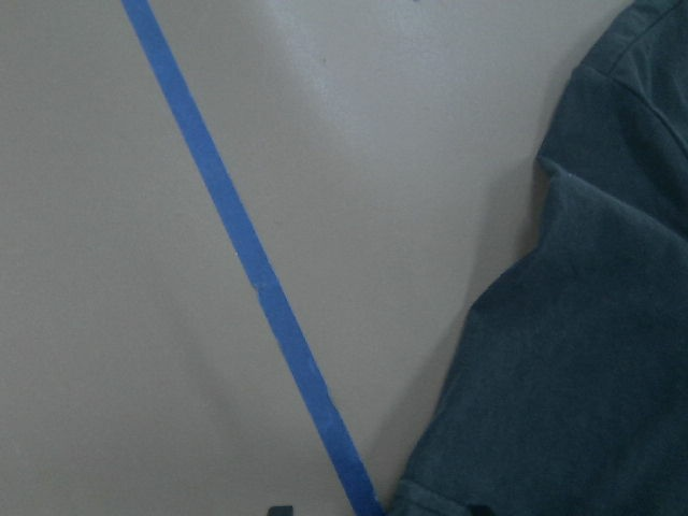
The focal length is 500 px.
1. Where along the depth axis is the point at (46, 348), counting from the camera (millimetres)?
The camera is 175 millimetres from the point at (46, 348).
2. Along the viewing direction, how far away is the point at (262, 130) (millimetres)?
207 millimetres, roughly.
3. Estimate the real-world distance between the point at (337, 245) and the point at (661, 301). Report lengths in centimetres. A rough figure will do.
My estimate is 15 centimetres.
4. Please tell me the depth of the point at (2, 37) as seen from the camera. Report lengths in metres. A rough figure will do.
0.20 metres, roughly.
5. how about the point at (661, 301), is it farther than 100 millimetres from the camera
Yes.
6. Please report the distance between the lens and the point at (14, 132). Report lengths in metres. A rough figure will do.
Around 0.19 metres.
